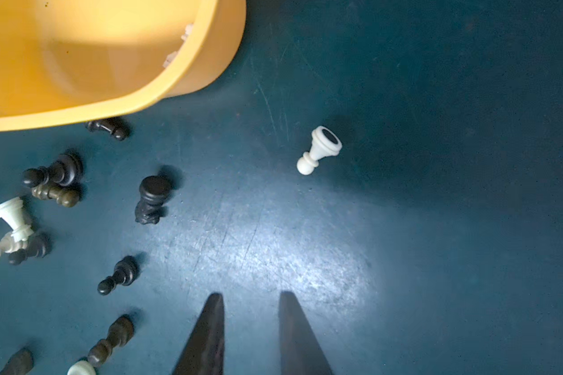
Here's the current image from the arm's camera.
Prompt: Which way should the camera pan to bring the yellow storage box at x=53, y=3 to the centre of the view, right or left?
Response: Left.

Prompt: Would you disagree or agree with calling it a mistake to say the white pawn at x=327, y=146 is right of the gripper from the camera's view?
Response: Disagree.

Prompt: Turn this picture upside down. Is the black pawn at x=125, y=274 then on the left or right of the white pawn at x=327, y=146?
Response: Right.

